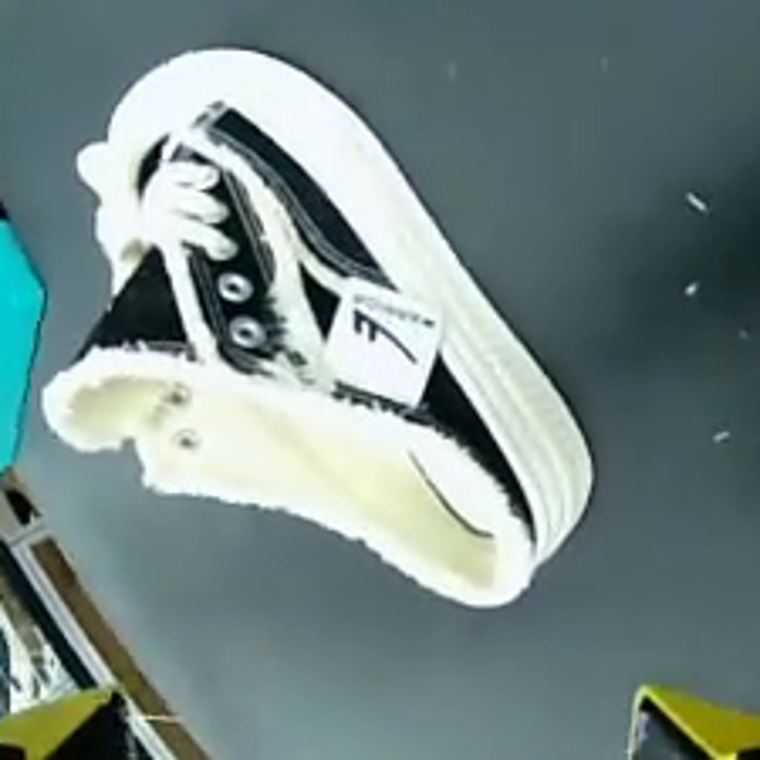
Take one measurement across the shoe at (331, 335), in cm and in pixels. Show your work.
True span ~ 14.1 cm
Opposite edges: (266, 511), (395, 163)
Apparent span = sqrt((395 - 266)**2 + (511 - 163)**2) = 371 px
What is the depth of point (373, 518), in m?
0.270
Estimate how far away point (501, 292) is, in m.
0.251
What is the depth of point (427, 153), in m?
0.247
